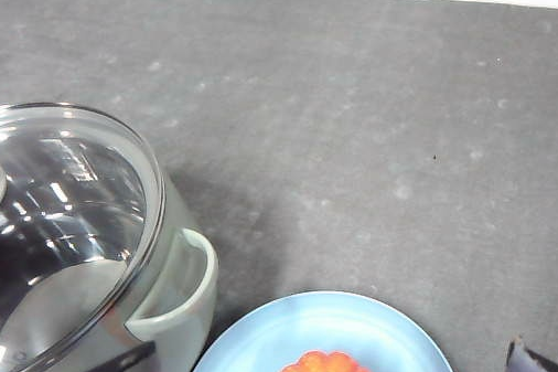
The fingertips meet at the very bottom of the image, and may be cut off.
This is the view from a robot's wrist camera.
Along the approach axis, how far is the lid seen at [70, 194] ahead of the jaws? 0.275 meters
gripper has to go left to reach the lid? yes
